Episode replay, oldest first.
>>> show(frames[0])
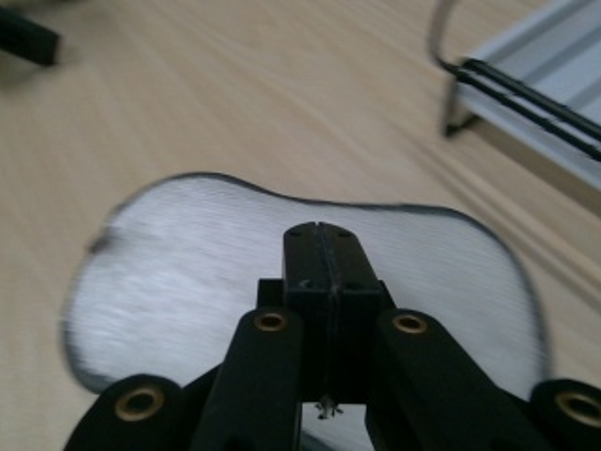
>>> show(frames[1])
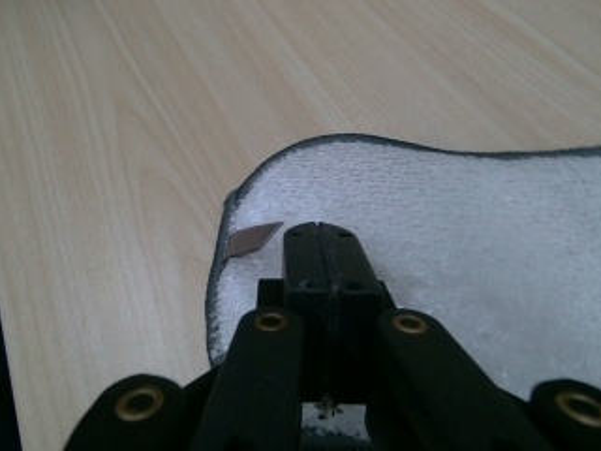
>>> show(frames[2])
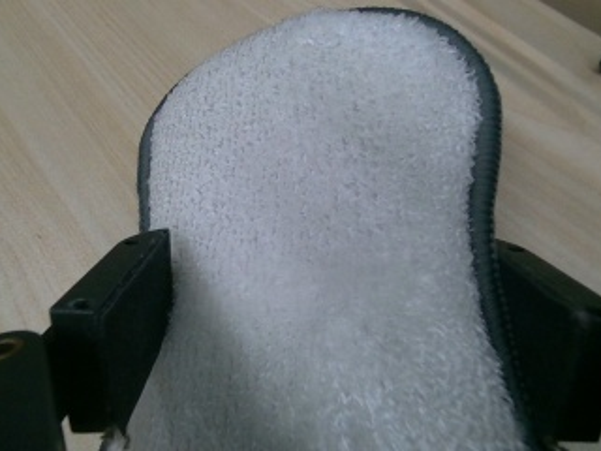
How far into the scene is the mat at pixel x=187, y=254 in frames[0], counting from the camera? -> Depth: 6.8in.
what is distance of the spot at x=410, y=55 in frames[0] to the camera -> Approximately 8.8in.
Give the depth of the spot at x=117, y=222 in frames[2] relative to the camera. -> It's 4.7in away.
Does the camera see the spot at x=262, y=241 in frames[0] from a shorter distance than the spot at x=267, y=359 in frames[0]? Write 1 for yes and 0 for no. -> 0
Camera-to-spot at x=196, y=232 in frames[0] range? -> That's 7.0in.
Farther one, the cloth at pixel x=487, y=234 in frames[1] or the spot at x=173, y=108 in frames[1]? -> That's the spot at x=173, y=108 in frames[1].
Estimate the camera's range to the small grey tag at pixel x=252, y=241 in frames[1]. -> Estimated at 5.5in.
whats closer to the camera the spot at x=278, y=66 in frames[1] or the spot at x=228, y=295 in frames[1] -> Closer: the spot at x=228, y=295 in frames[1]
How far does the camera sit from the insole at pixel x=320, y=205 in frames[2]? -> The camera is 3.6in from the insole at pixel x=320, y=205 in frames[2].
